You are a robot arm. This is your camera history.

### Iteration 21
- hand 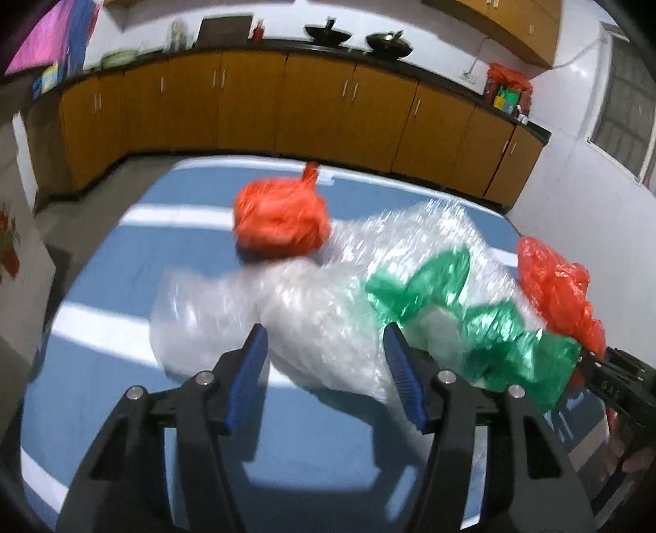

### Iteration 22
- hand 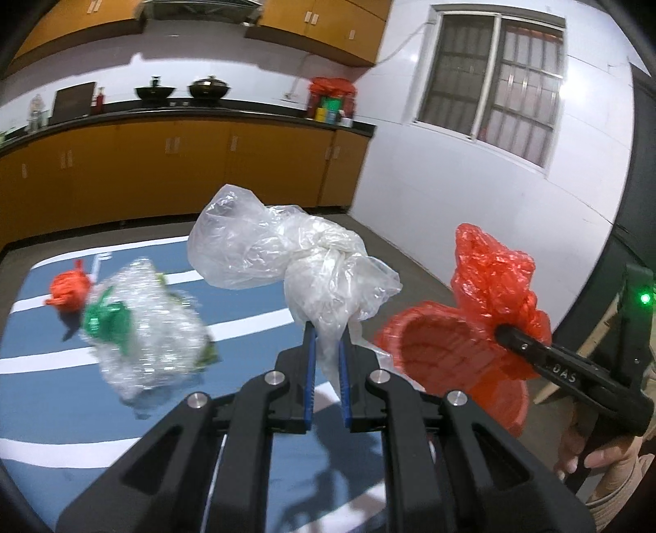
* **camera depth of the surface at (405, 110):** 63.1 inches.
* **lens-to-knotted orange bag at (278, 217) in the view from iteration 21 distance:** 6.0 inches.
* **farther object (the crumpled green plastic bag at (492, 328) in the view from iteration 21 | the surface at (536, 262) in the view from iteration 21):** The surface at (536, 262) in the view from iteration 21.
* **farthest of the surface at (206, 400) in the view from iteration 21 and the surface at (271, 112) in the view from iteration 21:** The surface at (271, 112) in the view from iteration 21.
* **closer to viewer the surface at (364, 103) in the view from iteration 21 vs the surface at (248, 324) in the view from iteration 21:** The surface at (248, 324) in the view from iteration 21.
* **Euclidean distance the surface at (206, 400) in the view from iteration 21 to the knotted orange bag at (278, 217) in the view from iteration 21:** 4.5 inches.
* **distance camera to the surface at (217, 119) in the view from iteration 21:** 47.4 inches.
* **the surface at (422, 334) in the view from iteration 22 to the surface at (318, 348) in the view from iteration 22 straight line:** 15.2 inches.
